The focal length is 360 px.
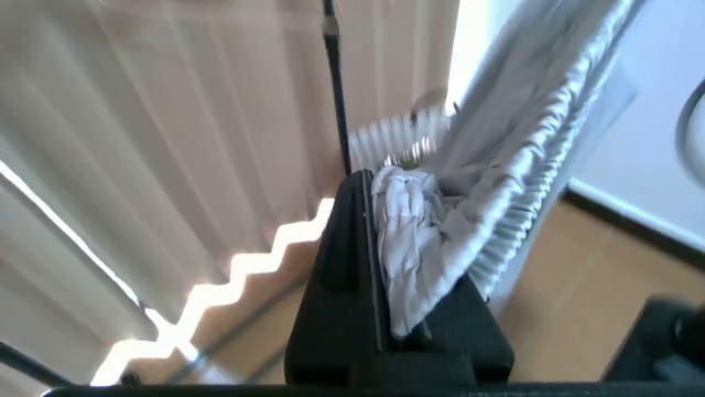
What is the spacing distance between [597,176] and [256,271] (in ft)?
4.193

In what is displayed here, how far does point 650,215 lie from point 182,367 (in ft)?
5.245

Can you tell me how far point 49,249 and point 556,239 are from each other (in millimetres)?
1479

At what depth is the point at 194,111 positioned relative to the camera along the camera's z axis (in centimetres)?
88.4

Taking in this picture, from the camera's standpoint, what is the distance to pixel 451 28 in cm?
138.0

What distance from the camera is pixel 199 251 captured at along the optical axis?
3.652ft

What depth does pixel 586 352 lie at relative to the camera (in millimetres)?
1007

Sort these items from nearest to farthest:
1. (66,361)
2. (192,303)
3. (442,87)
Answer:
(66,361), (192,303), (442,87)

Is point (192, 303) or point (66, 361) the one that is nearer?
point (66, 361)

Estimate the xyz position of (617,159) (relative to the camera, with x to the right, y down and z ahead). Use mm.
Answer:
(899, -140, 1212)

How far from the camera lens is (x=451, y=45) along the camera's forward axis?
1.437 metres

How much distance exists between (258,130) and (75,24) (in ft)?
1.546

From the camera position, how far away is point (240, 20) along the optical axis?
84.6cm

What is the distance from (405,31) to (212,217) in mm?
890

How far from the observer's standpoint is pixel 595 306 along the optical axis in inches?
43.08

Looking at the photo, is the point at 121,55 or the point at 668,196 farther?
the point at 668,196

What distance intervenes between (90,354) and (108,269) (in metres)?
0.326

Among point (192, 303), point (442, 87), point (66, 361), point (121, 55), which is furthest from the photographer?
point (442, 87)

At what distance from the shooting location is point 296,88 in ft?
3.442

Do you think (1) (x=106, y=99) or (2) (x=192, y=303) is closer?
(1) (x=106, y=99)

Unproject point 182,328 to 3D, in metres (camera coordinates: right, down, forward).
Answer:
(-0.553, 0.419, 1.184)

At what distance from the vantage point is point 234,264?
4.174 ft

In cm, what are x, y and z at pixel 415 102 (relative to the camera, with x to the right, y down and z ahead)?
(26.5, -40.0, 146.9)
